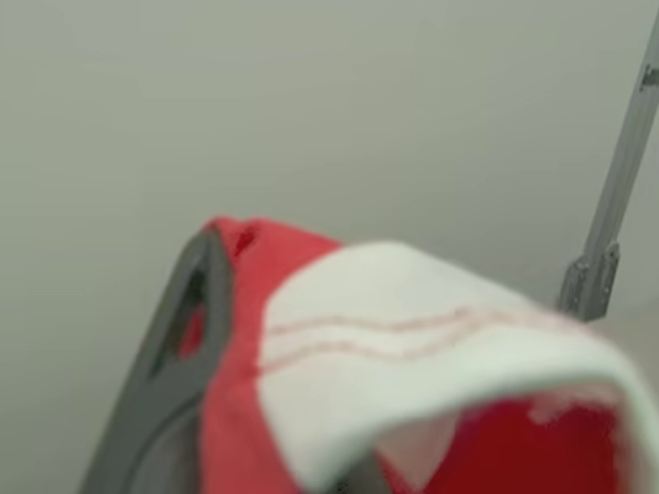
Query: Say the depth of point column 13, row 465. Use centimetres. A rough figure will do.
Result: Point column 13, row 465 sits about 73 centimetres away.
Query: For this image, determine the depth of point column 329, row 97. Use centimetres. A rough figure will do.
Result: It's about 77 centimetres away.
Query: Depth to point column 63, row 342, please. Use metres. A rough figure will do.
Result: Roughly 0.71 metres.
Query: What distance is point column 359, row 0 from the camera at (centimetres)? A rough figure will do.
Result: Maybe 73 centimetres.
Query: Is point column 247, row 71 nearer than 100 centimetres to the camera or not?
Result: Yep
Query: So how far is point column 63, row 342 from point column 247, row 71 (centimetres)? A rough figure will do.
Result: Approximately 29 centimetres.
